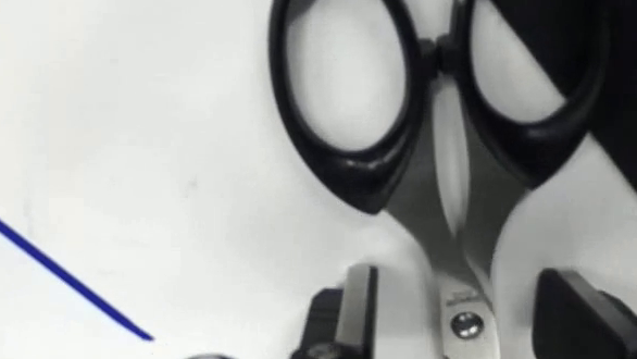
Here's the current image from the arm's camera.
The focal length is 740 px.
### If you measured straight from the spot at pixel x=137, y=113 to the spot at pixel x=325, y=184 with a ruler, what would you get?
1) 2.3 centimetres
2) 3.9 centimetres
2

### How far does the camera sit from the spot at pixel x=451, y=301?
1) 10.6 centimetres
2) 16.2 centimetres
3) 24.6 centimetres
2

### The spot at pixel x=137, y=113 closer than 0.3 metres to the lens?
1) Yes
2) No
1

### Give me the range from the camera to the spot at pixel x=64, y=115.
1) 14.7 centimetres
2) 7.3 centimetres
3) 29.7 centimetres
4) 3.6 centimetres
1

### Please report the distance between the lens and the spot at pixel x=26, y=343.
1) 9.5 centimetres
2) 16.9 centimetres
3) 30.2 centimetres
2

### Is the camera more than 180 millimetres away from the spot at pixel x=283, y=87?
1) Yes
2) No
2

